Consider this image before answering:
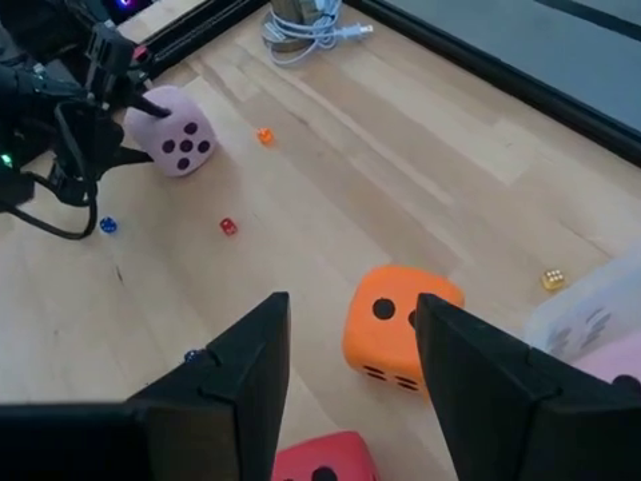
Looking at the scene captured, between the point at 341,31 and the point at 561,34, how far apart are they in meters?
1.625

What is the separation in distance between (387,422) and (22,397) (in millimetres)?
375

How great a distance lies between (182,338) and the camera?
0.437 metres

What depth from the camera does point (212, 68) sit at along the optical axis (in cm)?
64.9

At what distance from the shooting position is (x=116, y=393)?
0.423m

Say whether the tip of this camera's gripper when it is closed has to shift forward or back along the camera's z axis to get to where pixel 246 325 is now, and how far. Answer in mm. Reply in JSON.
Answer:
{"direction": "back", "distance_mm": 23}

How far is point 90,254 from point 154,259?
9.1cm

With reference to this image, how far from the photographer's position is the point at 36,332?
48.0cm

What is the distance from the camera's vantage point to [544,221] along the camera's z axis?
1.367ft

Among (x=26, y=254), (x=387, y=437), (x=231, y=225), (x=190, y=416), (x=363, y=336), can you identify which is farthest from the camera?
(x=26, y=254)

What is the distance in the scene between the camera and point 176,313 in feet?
1.486

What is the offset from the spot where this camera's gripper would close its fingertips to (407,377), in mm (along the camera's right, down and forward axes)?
(53, 80, 204)

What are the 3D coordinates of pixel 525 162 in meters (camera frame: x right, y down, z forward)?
(0.214, -0.082, 0.453)

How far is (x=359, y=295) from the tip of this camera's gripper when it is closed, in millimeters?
230

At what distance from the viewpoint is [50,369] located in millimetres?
452

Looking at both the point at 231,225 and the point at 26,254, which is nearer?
the point at 231,225

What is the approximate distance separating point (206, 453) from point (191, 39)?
0.732m

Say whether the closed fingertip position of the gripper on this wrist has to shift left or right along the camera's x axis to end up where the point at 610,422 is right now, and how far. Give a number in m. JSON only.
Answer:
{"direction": "right", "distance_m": 0.021}

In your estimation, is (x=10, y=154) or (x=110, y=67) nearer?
(x=10, y=154)

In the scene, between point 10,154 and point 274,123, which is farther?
point 274,123

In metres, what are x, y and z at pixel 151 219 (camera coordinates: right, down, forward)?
(-0.206, -0.025, 0.525)

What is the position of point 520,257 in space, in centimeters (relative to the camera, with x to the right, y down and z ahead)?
(18.6, 1.6, 40.5)

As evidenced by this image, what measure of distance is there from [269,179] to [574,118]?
0.340m

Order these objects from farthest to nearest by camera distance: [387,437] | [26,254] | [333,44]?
[333,44] > [26,254] > [387,437]

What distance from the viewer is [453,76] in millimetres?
534

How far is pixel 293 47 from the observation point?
2.023 feet

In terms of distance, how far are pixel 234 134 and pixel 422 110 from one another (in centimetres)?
24.1
